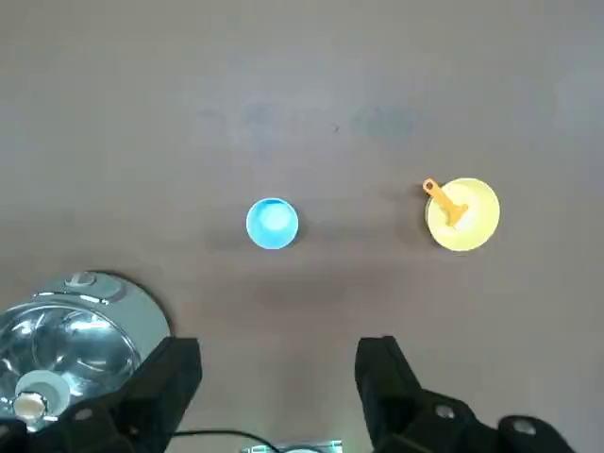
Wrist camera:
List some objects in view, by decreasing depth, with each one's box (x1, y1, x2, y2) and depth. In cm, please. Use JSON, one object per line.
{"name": "blue cup", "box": [246, 198, 298, 249], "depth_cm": 61.4}
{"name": "yellow bowl", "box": [426, 178, 500, 251], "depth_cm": 61.2}
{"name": "orange spatula", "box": [423, 178, 469, 226], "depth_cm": 60.1}

